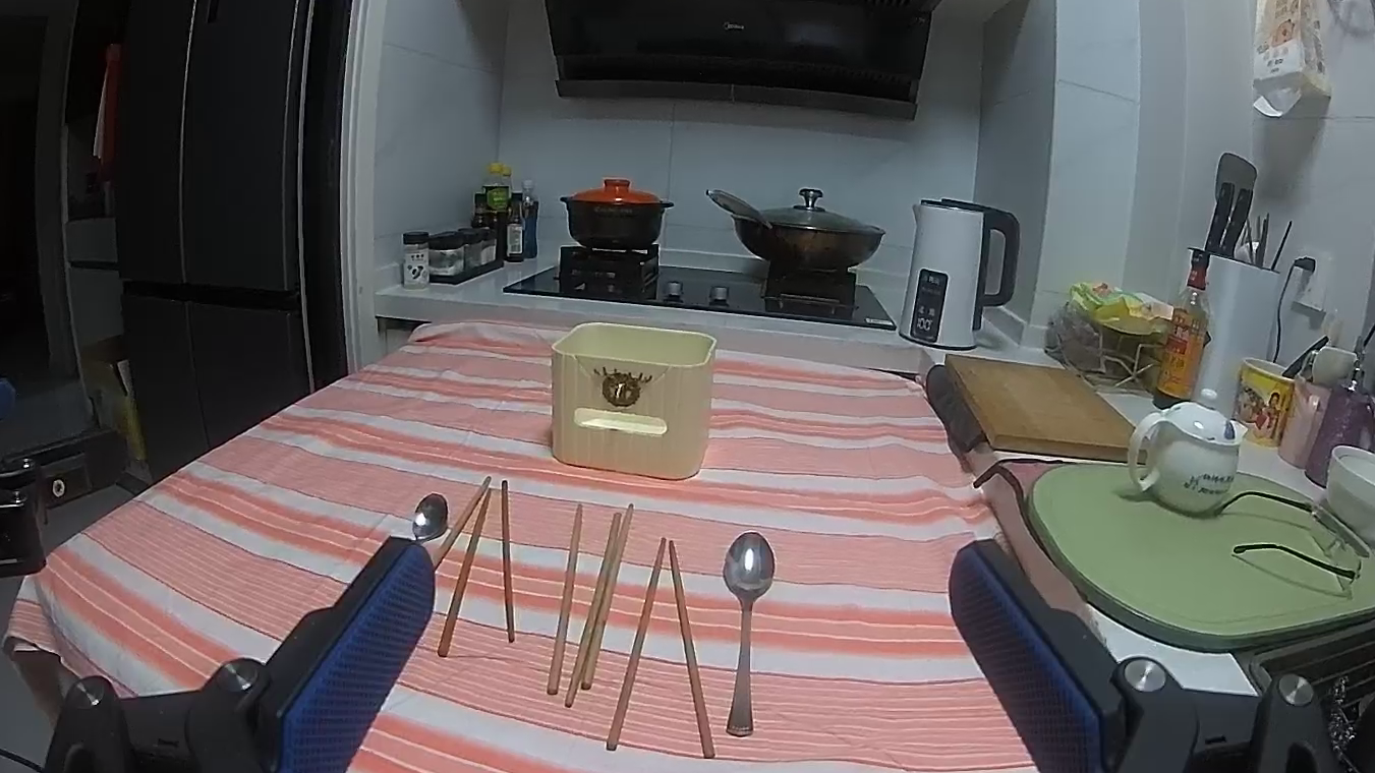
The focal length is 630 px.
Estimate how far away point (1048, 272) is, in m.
1.012
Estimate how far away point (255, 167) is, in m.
1.048
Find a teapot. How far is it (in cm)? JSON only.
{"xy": [1189, 471], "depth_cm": 41.2}
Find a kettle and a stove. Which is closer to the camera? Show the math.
Kettle: at (946, 297), depth ≈ 96.6 cm
Stove: at (589, 274), depth ≈ 130.0 cm
Compare the depths: 96.6 < 130.0
Closer: kettle
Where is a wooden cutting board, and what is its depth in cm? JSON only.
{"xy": [1031, 407], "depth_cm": 68.0}
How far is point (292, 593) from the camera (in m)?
0.390
